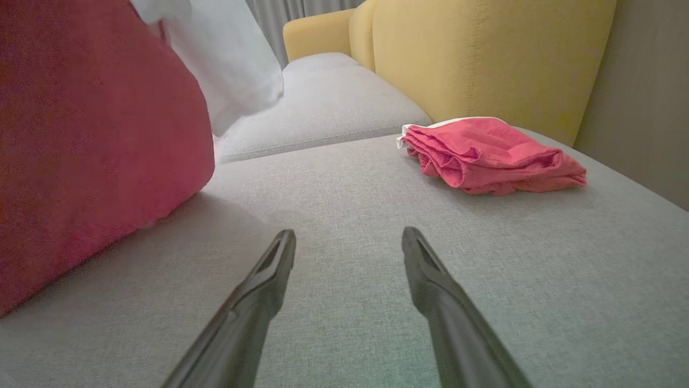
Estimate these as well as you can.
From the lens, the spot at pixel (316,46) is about 2511 mm away.
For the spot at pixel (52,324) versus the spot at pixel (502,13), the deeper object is the spot at pixel (502,13).
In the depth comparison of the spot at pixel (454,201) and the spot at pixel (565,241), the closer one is the spot at pixel (565,241).
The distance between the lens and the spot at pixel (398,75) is 988 mm.
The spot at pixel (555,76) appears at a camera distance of 520 mm.
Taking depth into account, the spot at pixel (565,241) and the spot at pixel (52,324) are 440 mm apart.
